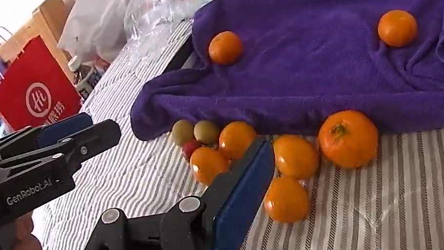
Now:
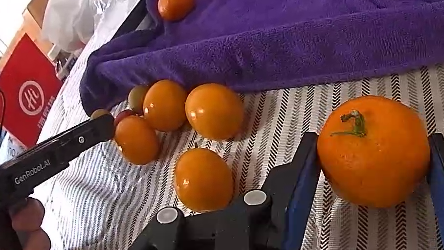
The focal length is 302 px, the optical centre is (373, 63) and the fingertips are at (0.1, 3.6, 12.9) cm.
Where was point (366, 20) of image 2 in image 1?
[403, 99]
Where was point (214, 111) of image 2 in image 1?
[299, 160]
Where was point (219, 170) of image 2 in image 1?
[301, 197]
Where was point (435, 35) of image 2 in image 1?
out of view
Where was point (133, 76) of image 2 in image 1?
[198, 112]
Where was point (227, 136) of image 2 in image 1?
[305, 177]
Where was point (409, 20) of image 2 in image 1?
[432, 101]
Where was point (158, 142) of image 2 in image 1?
[226, 169]
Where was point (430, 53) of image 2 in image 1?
[443, 120]
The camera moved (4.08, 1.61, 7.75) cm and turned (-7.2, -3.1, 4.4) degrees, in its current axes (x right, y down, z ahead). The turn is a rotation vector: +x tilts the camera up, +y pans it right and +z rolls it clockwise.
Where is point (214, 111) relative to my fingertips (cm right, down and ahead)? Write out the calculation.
In image 1: (299, 160)
Lens distortion: too large to triangulate
Estimated depth: about 14.0 cm
Right of the camera: about -8.2 cm
Down from the camera: about 2.5 cm
From the fingertips = (right, down, depth) - fingertips = (-8.2, 2.5, 14.0) - (0.1, 3.6, 12.9) = (-8.3, -1.1, 1.1) cm
Between the fingers? no
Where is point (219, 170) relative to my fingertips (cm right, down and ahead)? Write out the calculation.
In image 1: (301, 197)
Lens distortion: too large to triangulate
Estimated depth: about 12.3 cm
Right of the camera: about -7.3 cm
Down from the camera: about 5.0 cm
From the fingertips = (right, down, depth) - fingertips = (-7.3, 5.0, 12.3) - (0.1, 3.6, 12.9) = (-7.4, 1.4, -0.6) cm
Between the fingers? no
